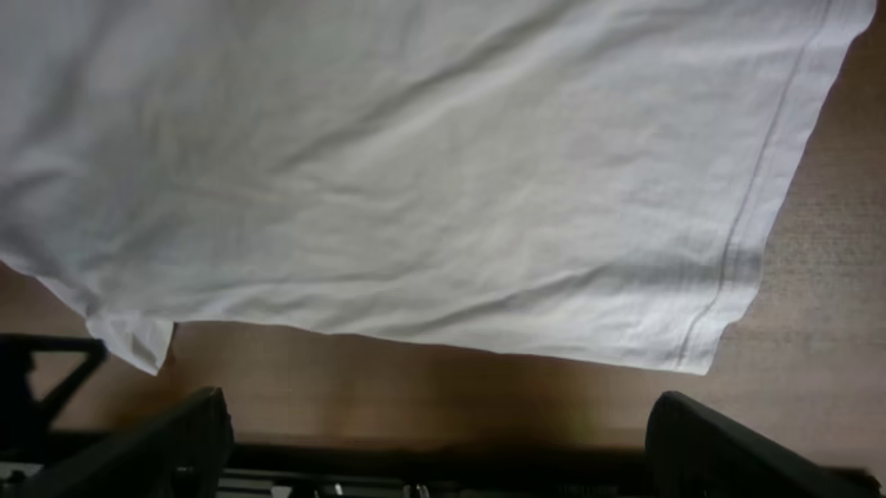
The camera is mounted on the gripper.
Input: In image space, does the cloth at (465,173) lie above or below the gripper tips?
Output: above
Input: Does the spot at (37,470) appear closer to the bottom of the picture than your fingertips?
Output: yes
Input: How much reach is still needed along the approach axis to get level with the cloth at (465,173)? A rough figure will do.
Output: 8 inches
